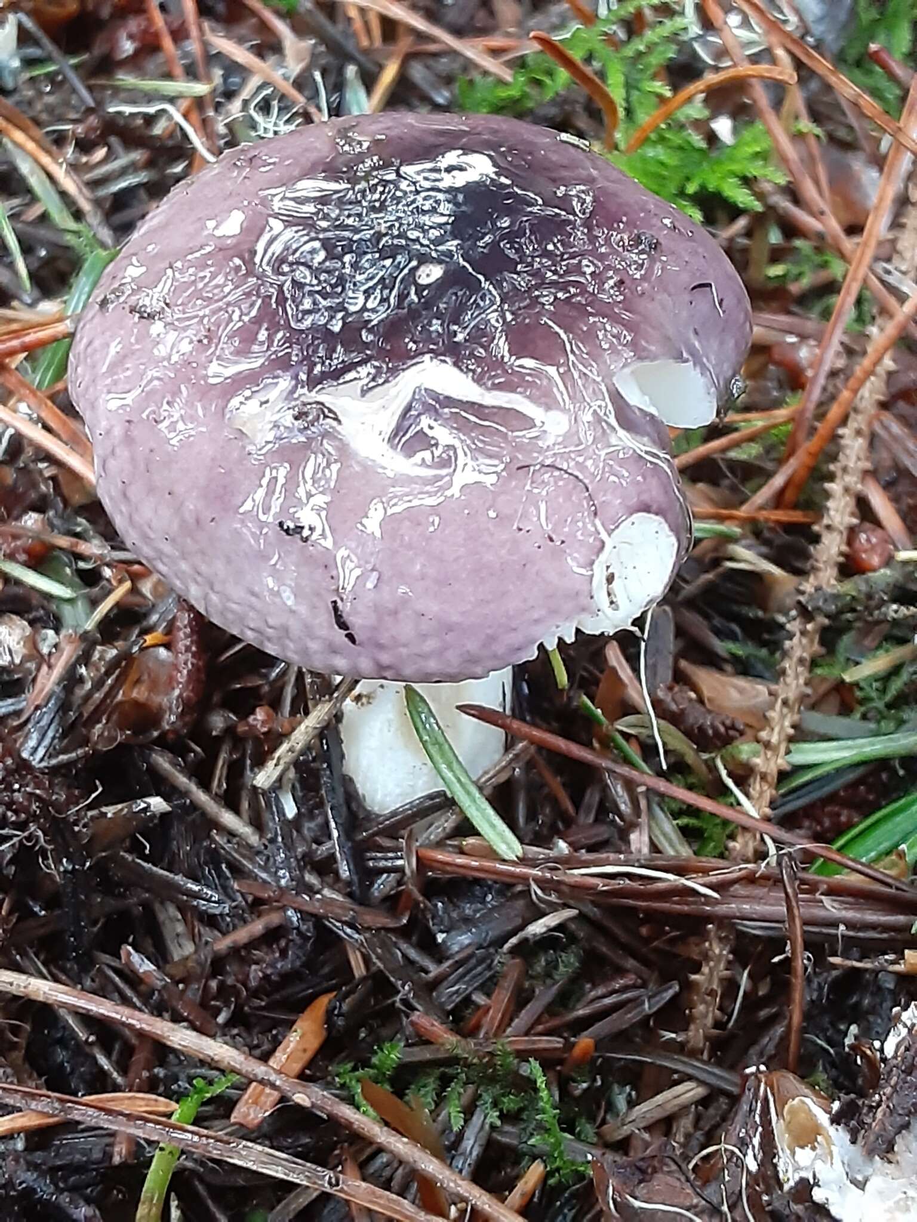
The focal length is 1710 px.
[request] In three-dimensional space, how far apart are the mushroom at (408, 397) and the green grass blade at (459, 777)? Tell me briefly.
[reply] 0.055 meters or so.
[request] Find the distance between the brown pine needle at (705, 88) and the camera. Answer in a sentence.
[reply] The depth is 0.244 meters.
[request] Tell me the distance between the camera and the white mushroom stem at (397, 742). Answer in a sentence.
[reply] That's 0.226 meters.
